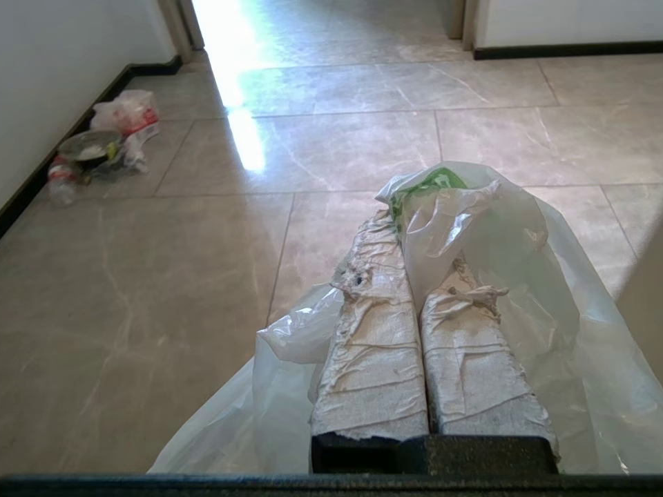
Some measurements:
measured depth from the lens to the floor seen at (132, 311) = 3.3 feet.
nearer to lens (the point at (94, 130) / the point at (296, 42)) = The point at (94, 130).
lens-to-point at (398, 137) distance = 4.5 feet.
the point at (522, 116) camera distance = 4.6 feet.
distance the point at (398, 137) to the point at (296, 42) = 2.9 feet.
